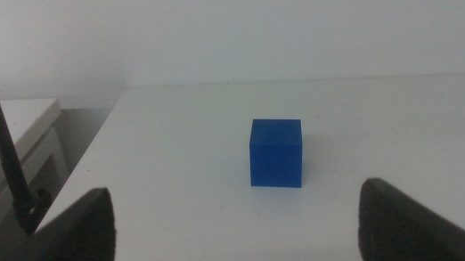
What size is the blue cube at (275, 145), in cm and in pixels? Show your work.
True size ≈ 6.9 cm
Endpoints: (275, 119), (275, 186)
Size in the image = 186 - 119 = 67 px
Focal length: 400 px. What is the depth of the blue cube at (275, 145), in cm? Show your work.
Distance from the camera = focal length · true size / size in the image = 400 · 6.9 / 67 = 41.2 cm
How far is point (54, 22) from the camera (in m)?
0.624
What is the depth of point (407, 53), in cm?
62.0
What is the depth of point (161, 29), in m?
0.621
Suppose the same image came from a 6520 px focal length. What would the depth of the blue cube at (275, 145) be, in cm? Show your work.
Distance from the camera = focal length · true size / size in the image = 6520 · 6.9 / 67 = 671.5 cm
